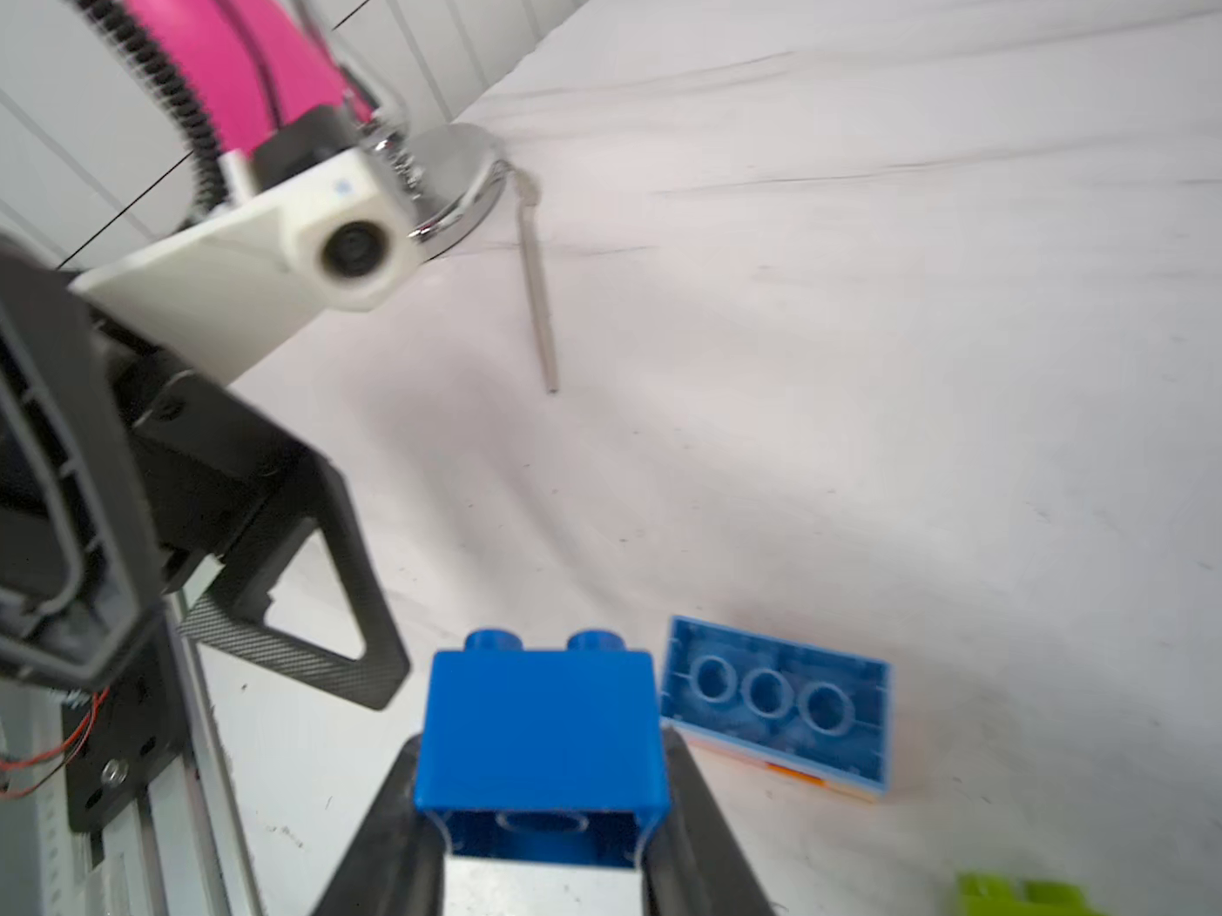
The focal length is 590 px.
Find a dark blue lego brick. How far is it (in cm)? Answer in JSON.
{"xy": [542, 763], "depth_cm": 7.3}
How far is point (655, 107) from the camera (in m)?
0.45
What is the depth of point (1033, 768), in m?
0.18
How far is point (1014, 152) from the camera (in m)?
0.30
